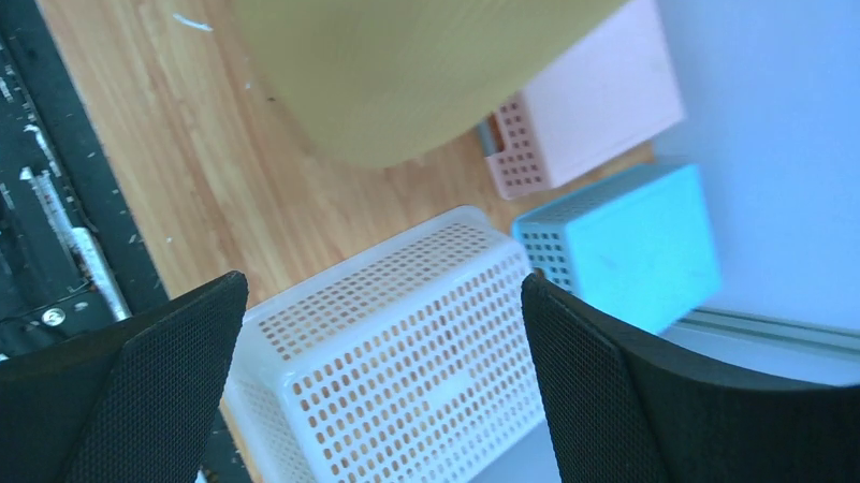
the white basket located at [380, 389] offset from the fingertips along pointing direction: 6.7 cm.
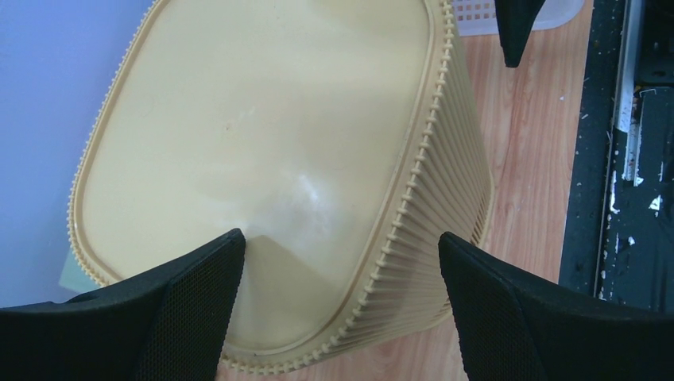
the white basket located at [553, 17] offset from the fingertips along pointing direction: 34.5 cm.
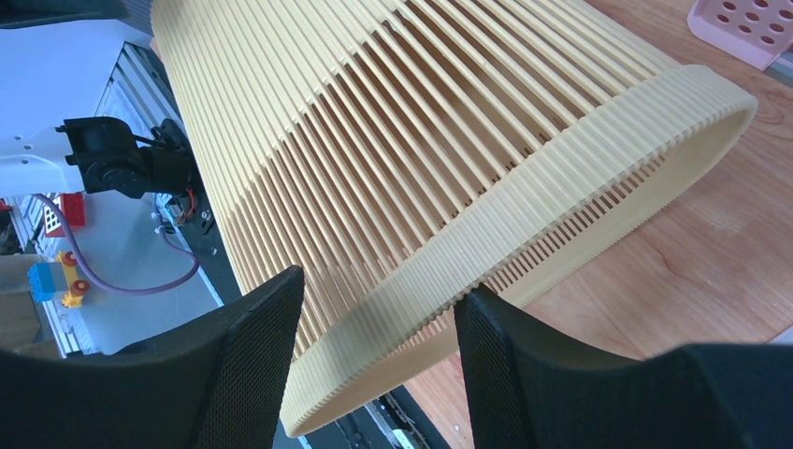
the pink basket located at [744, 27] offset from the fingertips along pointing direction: 18.0 cm.
